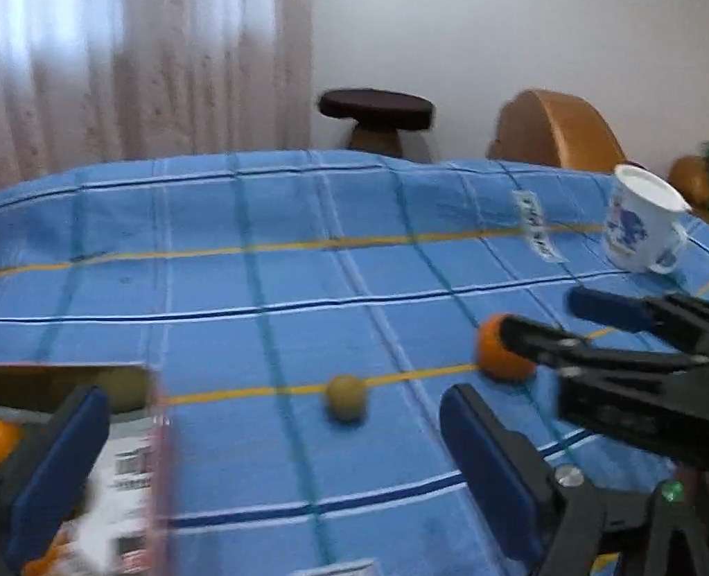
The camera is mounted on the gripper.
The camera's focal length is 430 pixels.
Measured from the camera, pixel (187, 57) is 127.9 centimetres away.
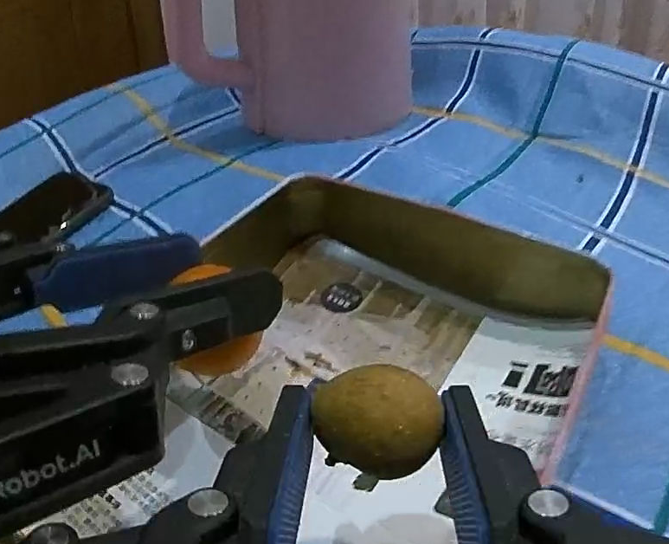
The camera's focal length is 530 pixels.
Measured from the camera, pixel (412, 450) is 10.4 centimetres away.
